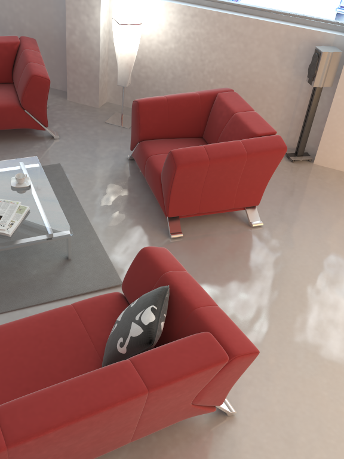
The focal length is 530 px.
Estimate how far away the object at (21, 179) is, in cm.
409.5
